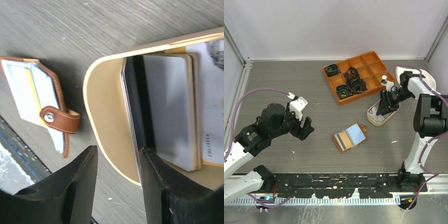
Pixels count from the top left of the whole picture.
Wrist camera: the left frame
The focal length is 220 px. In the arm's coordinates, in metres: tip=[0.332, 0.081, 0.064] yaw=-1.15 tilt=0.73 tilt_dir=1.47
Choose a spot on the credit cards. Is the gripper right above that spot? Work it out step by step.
Credit cards: at (168, 107)
Going straight down, the gripper lands at: (151, 125)
Error right in the picture ≈ 0.013 m
Error up in the picture ≈ 0.020 m
Picture right, in the arm's axes = (cos(yaw), sin(yaw)) = (cos(-1.15), sin(-1.15)) = (0.408, -0.913)
Picture up, in the arm's axes = (-sin(yaw), cos(yaw)) = (0.913, 0.408)
Move = error right × picture right + error up × picture up = 0.013 × (0.408, -0.913) + 0.020 × (0.913, 0.408) = (0.024, -0.004) m
Goal = tip + move = (0.332, 0.081) + (0.024, -0.004) = (0.356, 0.077) m
Distance to move = √(0.024² + (-0.004)²) = 0.024 m
Lined up (within 0.02 m)? 0.024 ≥ 0.02, so no
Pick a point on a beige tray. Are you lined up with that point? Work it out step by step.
Beige tray: at (105, 101)
Going straight down, the gripper lands at: (151, 125)
Error right in the picture ≈ -0.035 m
Error up in the picture ≈ 0.017 m
Picture right, in the arm's axes = (cos(yaw), sin(yaw)) = (cos(-1.15), sin(-1.15)) = (0.408, -0.913)
Picture up, in the arm's axes = (-sin(yaw), cos(yaw)) = (0.913, 0.408)
Move = error right × picture right + error up × picture up = -0.035 × (0.408, -0.913) + 0.017 × (0.913, 0.408) = (0.001, 0.039) m
Goal = tip + move = (0.332, 0.081) + (0.001, 0.039) = (0.333, 0.120) m
Distance to move = √(0.001² + 0.039²) = 0.039 m
Lined up (within 0.02 m)? 0.039 ≥ 0.02, so no
